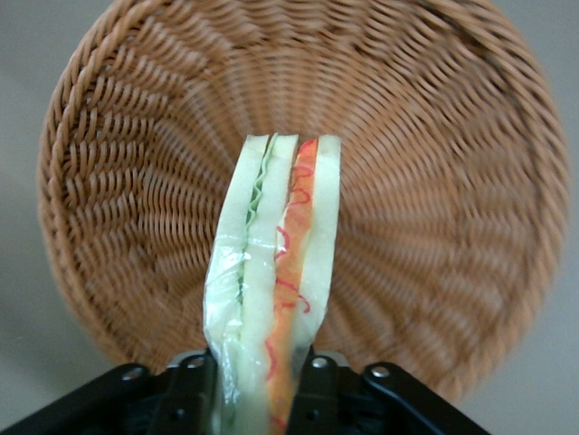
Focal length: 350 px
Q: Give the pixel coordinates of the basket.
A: (x=434, y=181)
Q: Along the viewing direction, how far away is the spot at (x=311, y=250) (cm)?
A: Approximately 13.5 centimeters.
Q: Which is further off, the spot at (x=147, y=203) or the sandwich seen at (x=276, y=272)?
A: The spot at (x=147, y=203), by depth.
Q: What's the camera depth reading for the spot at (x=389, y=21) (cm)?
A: Around 18.8 centimeters.
